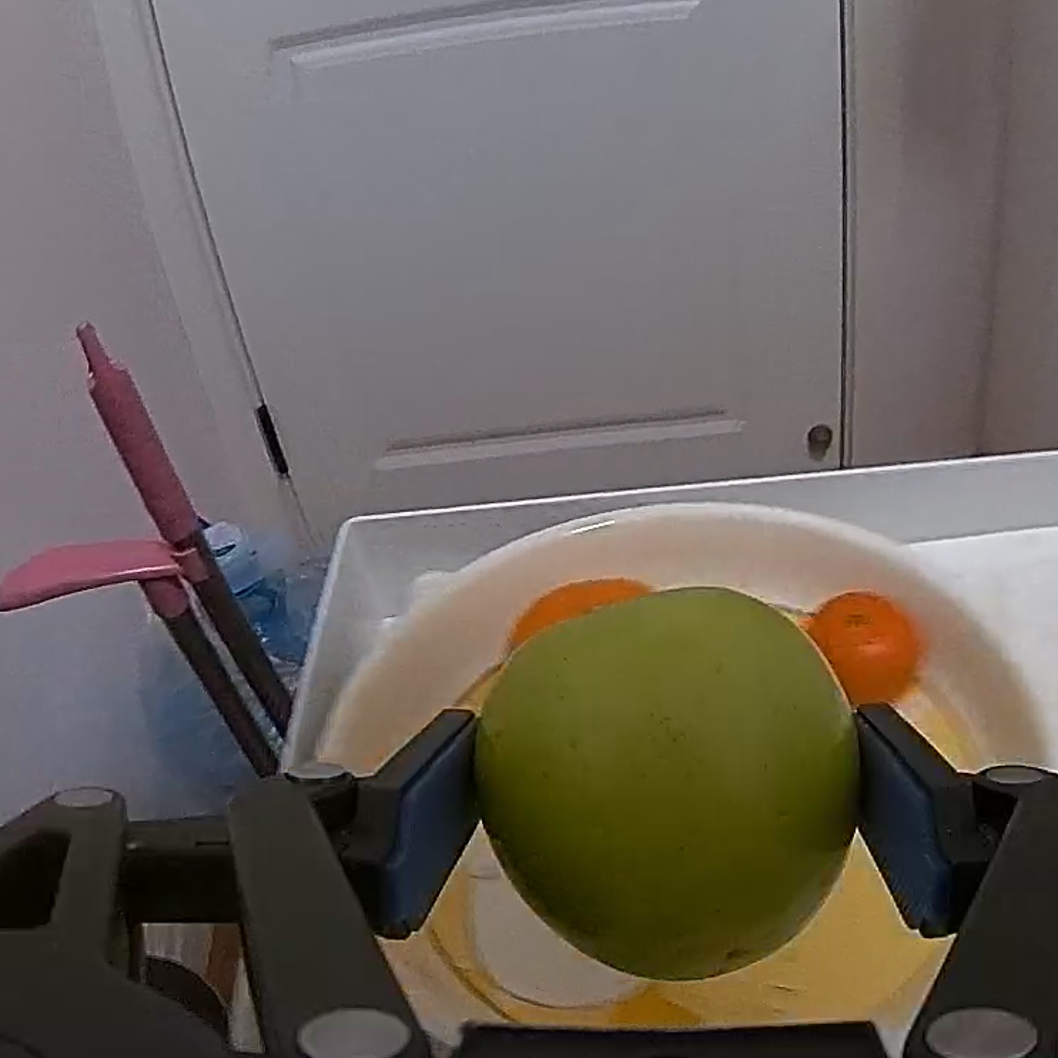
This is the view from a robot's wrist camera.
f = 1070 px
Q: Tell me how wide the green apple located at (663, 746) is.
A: approx. 0.048m
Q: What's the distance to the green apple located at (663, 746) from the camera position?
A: approx. 0.119m
